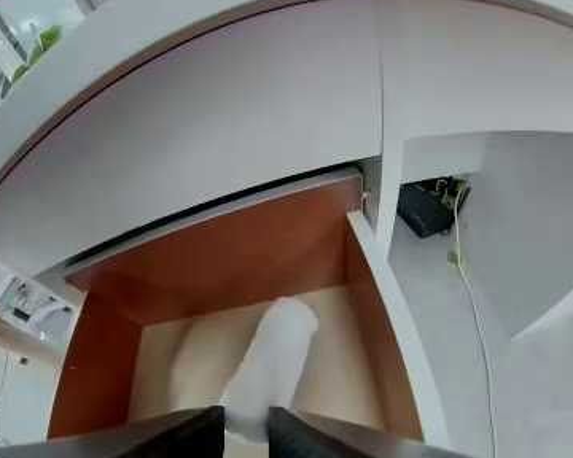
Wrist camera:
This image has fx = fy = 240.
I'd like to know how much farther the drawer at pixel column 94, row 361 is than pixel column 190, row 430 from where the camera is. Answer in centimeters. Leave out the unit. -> 11.1
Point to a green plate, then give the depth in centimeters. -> green plate not found
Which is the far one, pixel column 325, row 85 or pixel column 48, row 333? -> pixel column 48, row 333
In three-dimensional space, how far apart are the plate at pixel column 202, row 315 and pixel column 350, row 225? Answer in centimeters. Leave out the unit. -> not in the image
